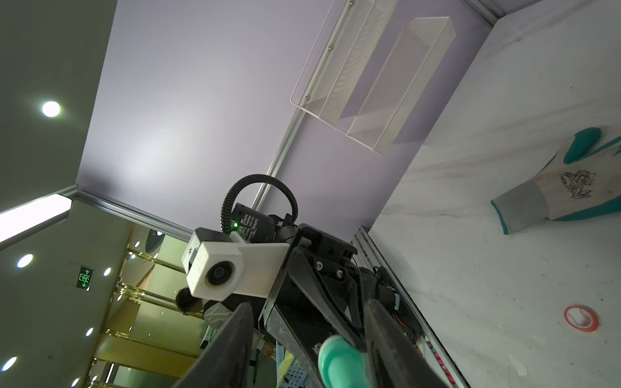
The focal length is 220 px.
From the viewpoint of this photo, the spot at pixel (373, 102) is 26.1 inches away.
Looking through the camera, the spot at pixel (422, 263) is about 20.5 inches away.
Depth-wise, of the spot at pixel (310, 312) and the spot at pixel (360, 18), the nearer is the spot at pixel (310, 312).
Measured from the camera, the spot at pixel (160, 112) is 25.4 inches away.
